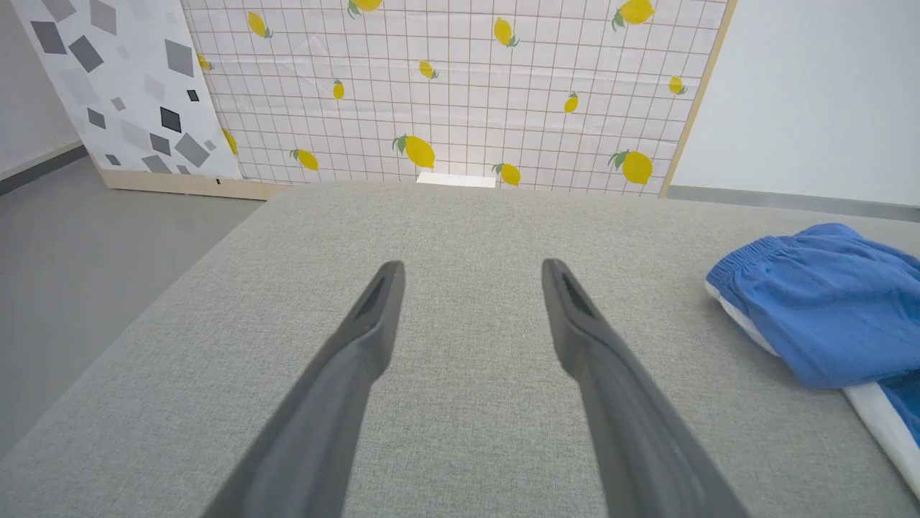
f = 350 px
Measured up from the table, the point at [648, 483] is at 159 mm.
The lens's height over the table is 221 mm.
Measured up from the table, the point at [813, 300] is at 40 mm.
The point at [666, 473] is 160 mm above the table.
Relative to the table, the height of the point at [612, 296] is 0 mm.
